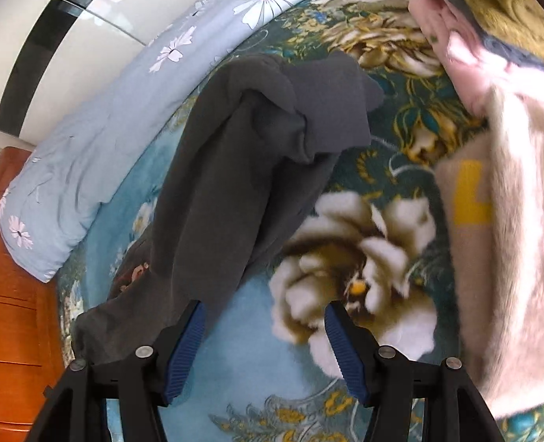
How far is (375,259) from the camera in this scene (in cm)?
19.2

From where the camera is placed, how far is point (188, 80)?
17.53 inches

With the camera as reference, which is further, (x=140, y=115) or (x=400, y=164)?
(x=140, y=115)

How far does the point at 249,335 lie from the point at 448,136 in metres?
0.286

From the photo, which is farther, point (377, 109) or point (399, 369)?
point (377, 109)

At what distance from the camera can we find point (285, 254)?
23.6cm

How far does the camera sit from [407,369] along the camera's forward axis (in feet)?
0.196

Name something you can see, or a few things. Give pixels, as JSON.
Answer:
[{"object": "sweatpants", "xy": [227, 176]}]

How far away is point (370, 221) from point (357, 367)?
0.501 ft

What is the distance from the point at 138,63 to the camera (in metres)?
0.653

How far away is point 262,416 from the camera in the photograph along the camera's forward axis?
194 millimetres

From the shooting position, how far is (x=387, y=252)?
0.188 m

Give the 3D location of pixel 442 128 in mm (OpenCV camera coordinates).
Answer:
(168, -94, 182)

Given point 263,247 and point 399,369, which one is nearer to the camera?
point 399,369

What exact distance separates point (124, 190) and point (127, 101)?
27.0 cm

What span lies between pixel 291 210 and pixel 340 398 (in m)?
0.179

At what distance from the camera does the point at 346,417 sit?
157mm

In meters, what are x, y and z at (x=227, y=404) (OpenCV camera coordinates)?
(-0.050, 0.211, 0.217)
